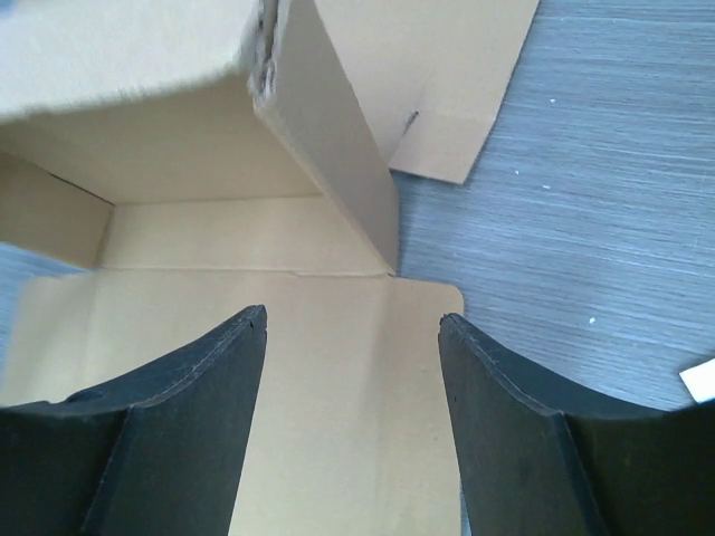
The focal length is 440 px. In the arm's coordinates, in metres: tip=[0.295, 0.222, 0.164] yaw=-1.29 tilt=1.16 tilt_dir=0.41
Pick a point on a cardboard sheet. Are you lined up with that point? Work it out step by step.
Cardboard sheet: at (351, 452)
Where the gripper would land, going straight down: (419, 352)
Error right in the picture ≈ -0.046 m
Error up in the picture ≈ -0.064 m
Picture right, in the arm's axes = (cos(yaw), sin(yaw)) = (cos(-1.29), sin(-1.29)) = (0.277, -0.961)
Picture up, in the arm's axes = (-sin(yaw), cos(yaw)) = (0.961, 0.277)
Move = error right × picture right + error up × picture up = -0.046 × (0.277, -0.961) + (-0.064) × (0.961, 0.277) = (-0.074, 0.026) m
Goal = tip + move = (0.295, 0.222) + (-0.074, 0.026) = (0.221, 0.248) m
Distance to move = √((-0.074)² + 0.026²) = 0.078 m
Lined up (within 0.02 m)? 0.078 ≥ 0.02, so no
